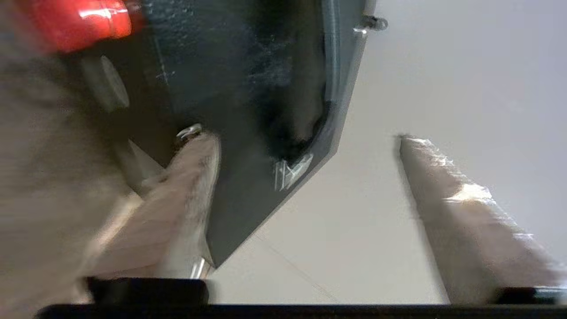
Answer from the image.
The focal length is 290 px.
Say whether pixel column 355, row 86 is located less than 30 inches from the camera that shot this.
yep
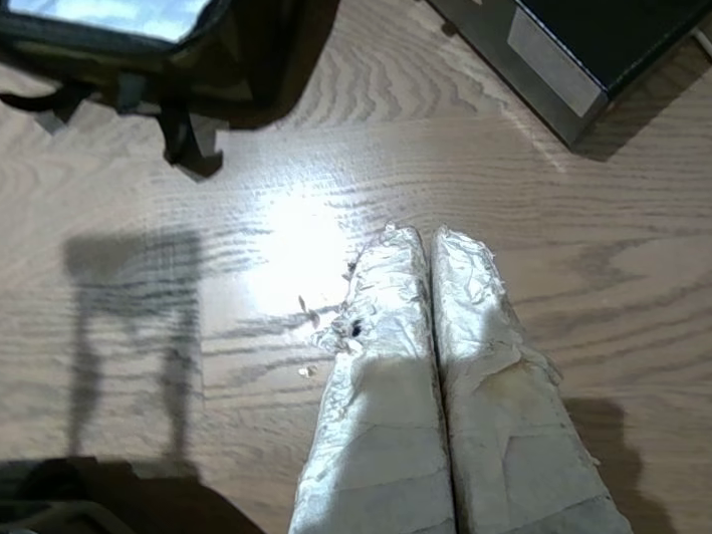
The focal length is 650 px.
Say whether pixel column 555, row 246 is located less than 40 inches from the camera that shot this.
yep
